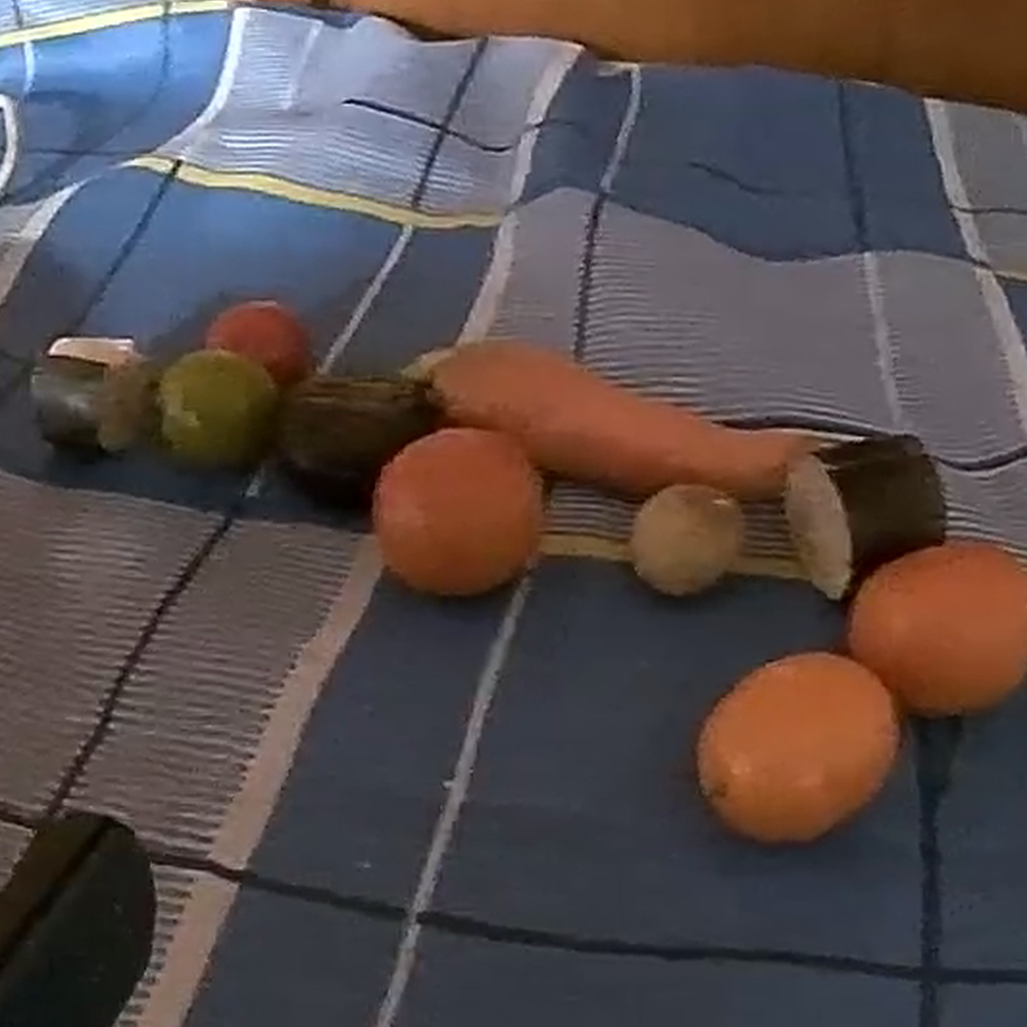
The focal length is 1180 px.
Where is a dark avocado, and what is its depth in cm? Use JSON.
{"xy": [350, 427], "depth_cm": 29.0}
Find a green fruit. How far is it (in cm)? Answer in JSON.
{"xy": [220, 406], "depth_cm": 29.1}
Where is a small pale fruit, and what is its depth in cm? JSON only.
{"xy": [689, 537], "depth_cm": 26.4}
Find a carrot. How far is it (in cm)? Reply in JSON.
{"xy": [601, 424], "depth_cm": 29.7}
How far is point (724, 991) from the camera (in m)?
0.19
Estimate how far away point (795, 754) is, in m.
0.21
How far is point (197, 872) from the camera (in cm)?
20.3
